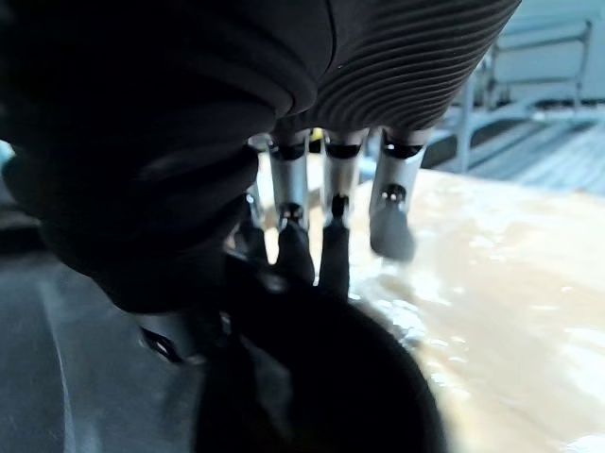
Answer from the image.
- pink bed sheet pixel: no pink bed sheet visible
